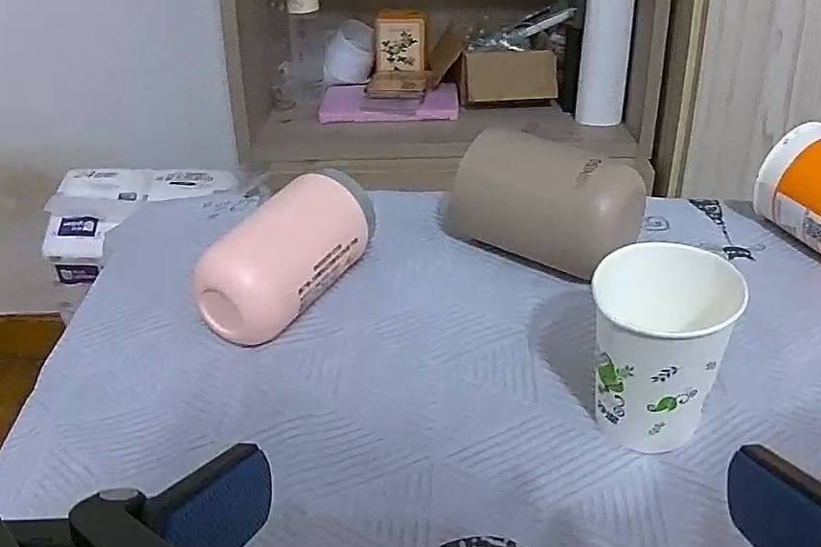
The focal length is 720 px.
Input: In the camera image, which way should you move to go from the pink tumbler near 283,273 toward the white paper cup, right or left?
Output: right
Input: Looking through the back of a transparency of this image, is the pink tumbler near 283,273 on the right or left of the white paper cup?
Output: right
Input: A list sorted from nearest to farthest from the camera puts the taupe tumbler near 546,216 before the white paper cup. Is that order wrong or correct?
Output: wrong
Input: A robot reported the taupe tumbler near 546,216 as the more distant object compared with the white paper cup. Was that report accurate?
Output: yes
Input: Plotting raw top-origin pixel (x, y) centers on a standard y-up chart, which point sits nearer the chart's bottom, the white paper cup or the taupe tumbler near 546,216?
Output: the taupe tumbler
